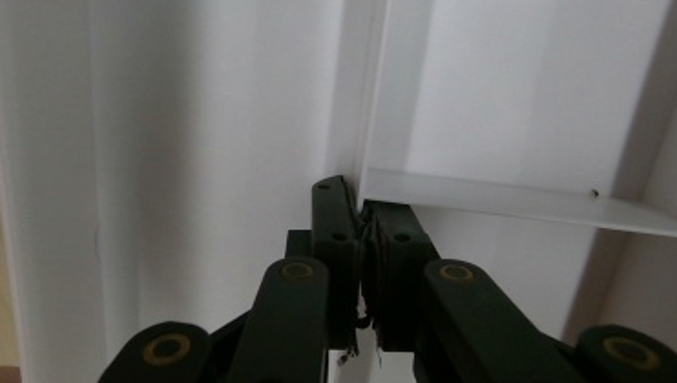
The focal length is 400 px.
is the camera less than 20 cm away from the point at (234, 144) Yes.
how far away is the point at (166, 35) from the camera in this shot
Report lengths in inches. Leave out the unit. 4
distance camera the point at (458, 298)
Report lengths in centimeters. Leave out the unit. 7
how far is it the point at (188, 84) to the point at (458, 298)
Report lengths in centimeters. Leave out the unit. 9
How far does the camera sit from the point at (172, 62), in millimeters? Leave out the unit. 105
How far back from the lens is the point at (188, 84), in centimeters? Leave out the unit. 11
